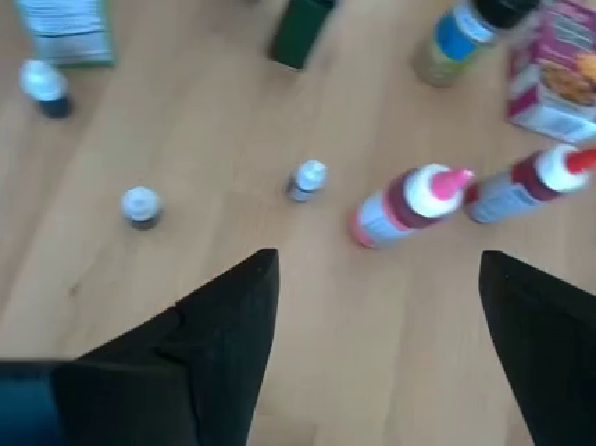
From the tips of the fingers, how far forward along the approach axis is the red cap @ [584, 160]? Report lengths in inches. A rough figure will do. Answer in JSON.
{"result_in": 7}
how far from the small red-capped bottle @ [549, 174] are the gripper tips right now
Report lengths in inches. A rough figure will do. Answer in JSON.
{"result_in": 8}
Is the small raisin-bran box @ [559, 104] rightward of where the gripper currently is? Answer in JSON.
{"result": true}
